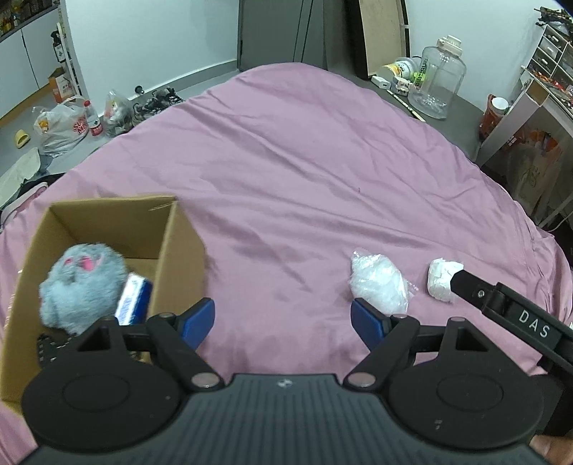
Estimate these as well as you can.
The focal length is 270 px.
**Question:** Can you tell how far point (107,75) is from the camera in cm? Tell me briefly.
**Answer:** I'd estimate 86.5 centimeters.

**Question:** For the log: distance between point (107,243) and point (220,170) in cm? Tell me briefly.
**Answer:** Close to 16.7 centimeters.

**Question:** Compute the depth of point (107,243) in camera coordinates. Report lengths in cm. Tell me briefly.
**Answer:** Its depth is about 23.2 centimeters.

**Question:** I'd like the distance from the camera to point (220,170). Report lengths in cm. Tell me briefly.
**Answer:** It's roughly 32.9 centimeters from the lens.

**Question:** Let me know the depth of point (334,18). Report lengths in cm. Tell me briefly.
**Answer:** 49.2 centimeters, roughly.

